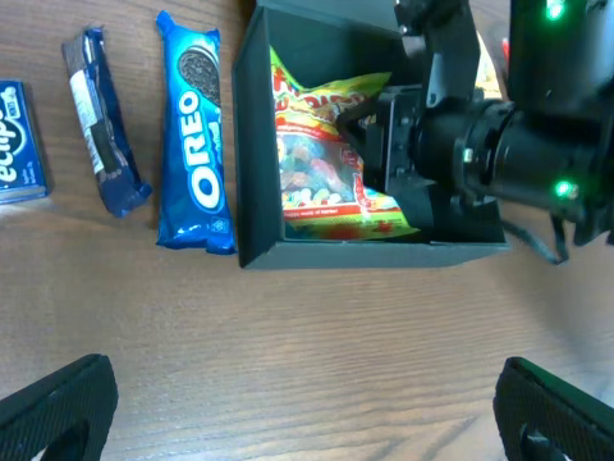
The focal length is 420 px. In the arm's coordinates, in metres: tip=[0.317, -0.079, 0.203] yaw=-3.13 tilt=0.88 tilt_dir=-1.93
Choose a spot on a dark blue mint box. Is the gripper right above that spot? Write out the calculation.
Dark blue mint box: pixel (1, 149)
Going straight down, the gripper lands at: (172, 378)
Gap right in the image ≈ -0.121 m
Gap up in the image ≈ 0.133 m
Image right, in the arm's axes = (cos(yaw), sin(yaw)) = (cos(-3.13), sin(-3.13)) = (-1.000, -0.012)
Image up, in the arm's axes = (-sin(yaw), cos(yaw)) = (0.012, -1.000)
Move = gap right · image right + gap up · image up = -0.121 · (-1.000, -0.012) + 0.133 · (0.012, -1.000) = (0.123, -0.132) m
Target = tip + move = (0.317, -0.079) + (0.123, -0.132) = (0.440, -0.211) m
Length of the move = √(0.123² + (-0.132)²) = 0.180 m
Lined up (within 0.02 m)? 0.180 ≥ 0.02, so no
